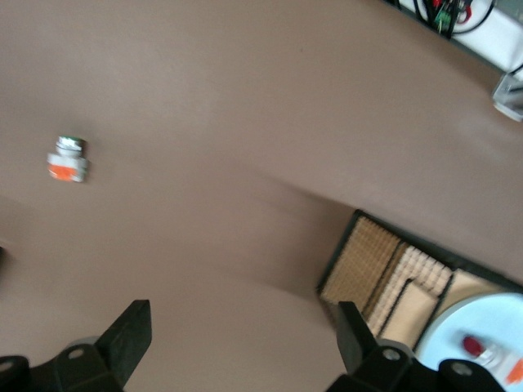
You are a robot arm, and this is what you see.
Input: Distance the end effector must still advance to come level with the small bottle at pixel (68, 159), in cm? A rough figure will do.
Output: For the fingertips to be even with the small bottle at pixel (68, 159), the arm must advance 30cm.
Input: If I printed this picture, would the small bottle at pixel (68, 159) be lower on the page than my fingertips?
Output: No.
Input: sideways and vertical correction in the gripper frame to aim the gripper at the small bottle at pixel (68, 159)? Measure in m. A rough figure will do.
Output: To center the small bottle at pixel (68, 159) on the tool axis, the gripper moves 0.27m to the left and 0.09m up.
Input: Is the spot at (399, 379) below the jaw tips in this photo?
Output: Yes.
